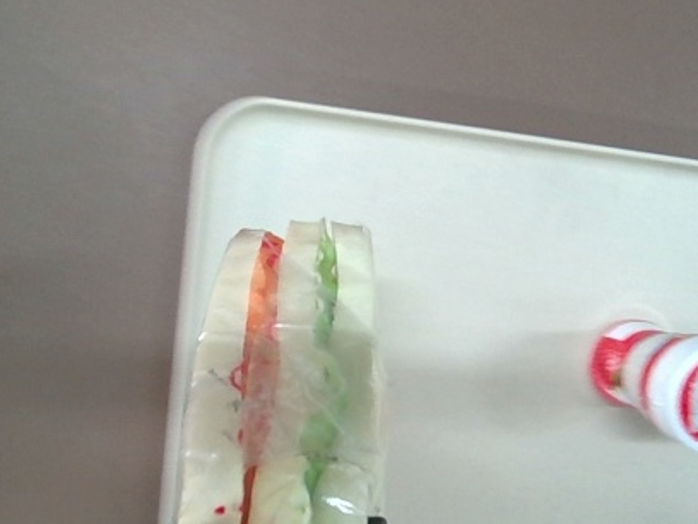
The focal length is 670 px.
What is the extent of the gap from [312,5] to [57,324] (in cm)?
21.5

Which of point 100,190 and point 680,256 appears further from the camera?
point 680,256

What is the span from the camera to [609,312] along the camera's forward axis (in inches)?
15.01

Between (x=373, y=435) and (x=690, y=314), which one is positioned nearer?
(x=373, y=435)

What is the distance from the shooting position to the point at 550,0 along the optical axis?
1.223ft

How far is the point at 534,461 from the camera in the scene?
379 millimetres

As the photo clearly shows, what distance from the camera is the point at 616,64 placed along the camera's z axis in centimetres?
37.9

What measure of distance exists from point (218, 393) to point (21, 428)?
0.890 feet

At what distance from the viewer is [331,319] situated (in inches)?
5.51

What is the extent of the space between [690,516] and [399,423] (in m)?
0.189

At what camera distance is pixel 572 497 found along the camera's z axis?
1.259 ft

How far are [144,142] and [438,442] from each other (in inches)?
9.01

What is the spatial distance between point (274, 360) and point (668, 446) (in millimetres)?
339

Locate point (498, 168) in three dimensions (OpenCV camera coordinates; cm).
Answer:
(8.1, -5.0, 36.9)

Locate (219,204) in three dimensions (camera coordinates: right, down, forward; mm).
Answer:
(-68, -30, 350)

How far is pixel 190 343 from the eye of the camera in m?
0.351

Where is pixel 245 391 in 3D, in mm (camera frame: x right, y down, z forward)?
(-21, 26, 130)

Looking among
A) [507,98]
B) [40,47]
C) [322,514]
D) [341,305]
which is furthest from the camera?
[507,98]

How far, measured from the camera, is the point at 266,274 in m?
0.150

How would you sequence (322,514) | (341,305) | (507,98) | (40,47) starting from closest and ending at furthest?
(322,514)
(341,305)
(40,47)
(507,98)

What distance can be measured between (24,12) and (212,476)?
0.306 metres

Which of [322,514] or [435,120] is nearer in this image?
[322,514]

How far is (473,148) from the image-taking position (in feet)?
1.203
